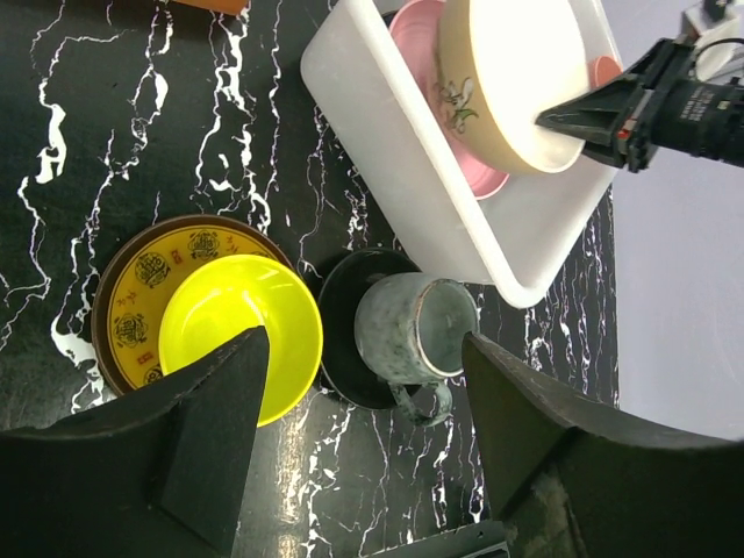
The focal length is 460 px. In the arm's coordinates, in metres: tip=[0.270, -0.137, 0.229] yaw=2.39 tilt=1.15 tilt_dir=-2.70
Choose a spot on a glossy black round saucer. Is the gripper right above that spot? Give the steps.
Glossy black round saucer: pixel (363, 267)
Where the gripper would land: (180, 344)
Offset right in the picture ≈ 0.158 m
Offset up in the picture ≈ 0.071 m
Picture right, in the arm's axes = (cos(yaw), sin(yaw)) = (cos(2.39), sin(2.39)) = (-0.731, 0.683)
Picture up, in the arm's axes = (-sin(yaw), cos(yaw)) = (-0.683, -0.731)
Move = offset right × picture right + offset up × picture up = 0.158 × (-0.731, 0.683) + 0.071 × (-0.683, -0.731) = (-0.164, 0.056) m
Goal = tip + move = (0.270, -0.137) + (-0.164, 0.056) = (0.106, -0.081) m
Distance to move = √((-0.164)² + 0.056²) = 0.173 m
Lined up (within 0.02 m)? 0.173 ≥ 0.02, so no
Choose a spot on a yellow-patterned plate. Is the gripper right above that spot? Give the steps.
Yellow-patterned plate: pixel (143, 276)
Where the gripper would land: (180, 344)
Offset right in the picture ≈ -0.023 m
Offset up in the picture ≈ 0.045 m
Picture right, in the arm's axes = (cos(yaw), sin(yaw)) = (cos(2.39), sin(2.39)) = (-0.731, 0.683)
Picture up, in the arm's axes = (-sin(yaw), cos(yaw)) = (-0.683, -0.731)
Move = offset right × picture right + offset up × picture up = -0.023 × (-0.731, 0.683) + 0.045 × (-0.683, -0.731) = (-0.014, -0.049) m
Goal = tip + move = (0.270, -0.137) + (-0.014, -0.049) = (0.256, -0.186) m
Distance to move = √((-0.014)² + (-0.049)²) = 0.051 m
Lined up (within 0.02 m)? 0.051 ≥ 0.02, so no
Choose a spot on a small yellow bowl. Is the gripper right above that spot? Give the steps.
Small yellow bowl: pixel (238, 293)
Where the gripper would land: (180, 344)
Offset right in the picture ≈ 0.039 m
Offset up in the picture ≈ 0.038 m
Picture right, in the arm's axes = (cos(yaw), sin(yaw)) = (cos(2.39), sin(2.39)) = (-0.731, 0.683)
Picture up, in the arm's axes = (-sin(yaw), cos(yaw)) = (-0.683, -0.731)
Move = offset right × picture right + offset up × picture up = 0.039 × (-0.731, 0.683) + 0.038 × (-0.683, -0.731) = (-0.054, -0.001) m
Goal = tip + move = (0.270, -0.137) + (-0.054, -0.001) = (0.216, -0.138) m
Distance to move = √((-0.054)² + (-0.001)²) = 0.054 m
Lined up (within 0.02 m)? 0.054 ≥ 0.02, so no
